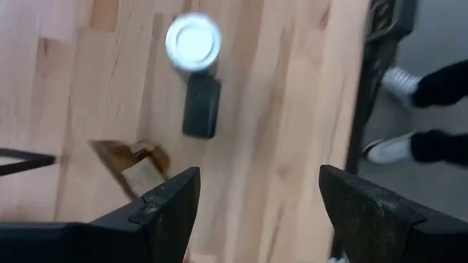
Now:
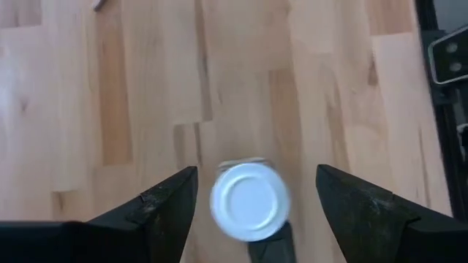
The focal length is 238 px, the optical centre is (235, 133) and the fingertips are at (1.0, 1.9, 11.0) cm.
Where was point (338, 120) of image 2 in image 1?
[288, 44]
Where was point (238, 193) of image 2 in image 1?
[187, 35]
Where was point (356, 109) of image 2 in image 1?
[303, 42]
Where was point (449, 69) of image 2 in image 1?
[378, 25]
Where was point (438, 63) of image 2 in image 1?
[374, 21]
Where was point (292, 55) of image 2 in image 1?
out of view
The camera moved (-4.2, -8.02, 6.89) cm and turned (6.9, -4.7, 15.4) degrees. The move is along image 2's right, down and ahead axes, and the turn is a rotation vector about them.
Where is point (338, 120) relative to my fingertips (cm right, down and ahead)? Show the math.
Match in image 1: (288, 44)
Lens distortion: small
Corrected for the turn = (288, 44) rotated by (-6.9, 4.7, -15.4) degrees = (285, 61)
Parallax in y = 61 − 120 = -59 px
Pixels from centre = 61 − 133 = -72 px
Depth = (focal length × move down − pixels from centre × move ahead) / parallax = (238 × (-8.02) − (-72) × 6.89) / (-59) = (-1908.76 − (-496.08)) / (-59) = -1412.68 / (-59) = 23.9 cm
Right of the camera = (x − centre x) × depth / focal length = (338 − 235) × 23.9 / 238 = 10.3 cm
Down from the camera = (y − centre y) × depth / focal length = (120 − 133) × 23.9 / 238 = -1.3 cm
Offset = (right, down, depth) − fingertips = (10.3, -1.3, 23.9) − (1.0, 1.9, 11.0) = (9.3, -3.2, 12.9) cm
If I closed now, would that point be between the fingertips? no
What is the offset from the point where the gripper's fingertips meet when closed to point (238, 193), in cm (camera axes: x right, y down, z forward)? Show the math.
Match in image 1: (187, 35)
Lens distortion: small
Corrected for the turn = (187, 35) rotated by (-6.9, 4.7, -15.4) degrees = (189, 81)
Parallax in y = 81 − 193 = -112 px
Pixels from centre = 81 − 133 = -52 px
Depth = (focal length × move down − pixels from centre × move ahead) / parallax = (238 × (-8.02) − (-52) × 6.89) / (-112) = (-1908.76 − (-358.28)) / (-112) = -1550.48 / (-112) = 13.8 cm
Right of the camera = (x − centre x) × depth / focal length = (238 − 235) × 13.8 / 238 = 0.2 cm
Down from the camera = (y − centre y) × depth / focal length = (193 − 133) × 13.8 / 238 = 3.5 cm
Offset = (right, down, depth) − fingertips = (0.2, 3.5, 13.8) − (1.0, 1.9, 11.0) = (-0.8, 1.6, 2.8) cm
If I closed now, would that point be between the fingertips? no
